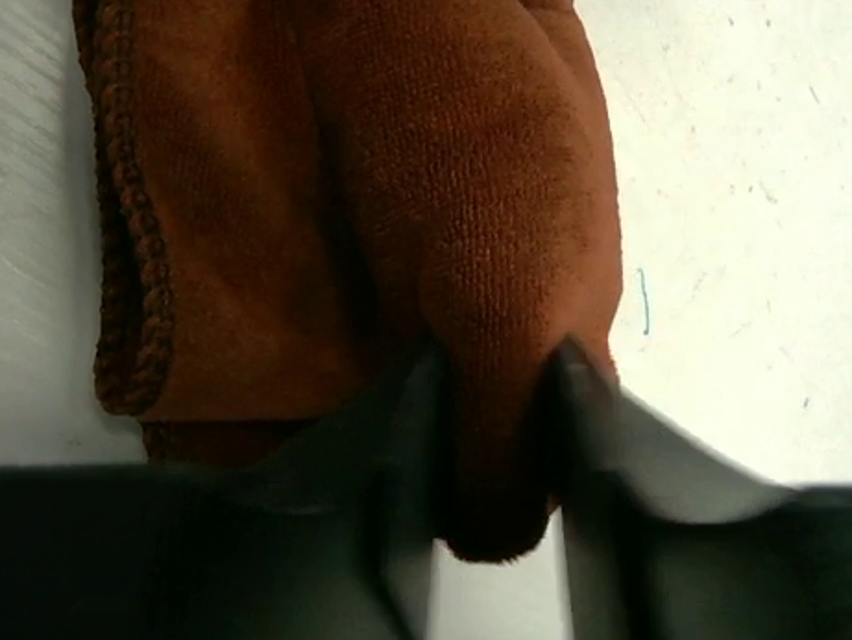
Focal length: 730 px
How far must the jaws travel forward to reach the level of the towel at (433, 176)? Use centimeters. In the pointing direction, the distance still to close between the jaws and the towel at (433, 176) is 1.1 cm.
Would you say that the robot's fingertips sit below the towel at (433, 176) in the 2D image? Yes.
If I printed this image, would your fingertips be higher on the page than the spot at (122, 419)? Yes.
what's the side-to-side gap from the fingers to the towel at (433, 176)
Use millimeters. The side offset from the fingertips to the towel at (433, 176) works out to 11 mm left.
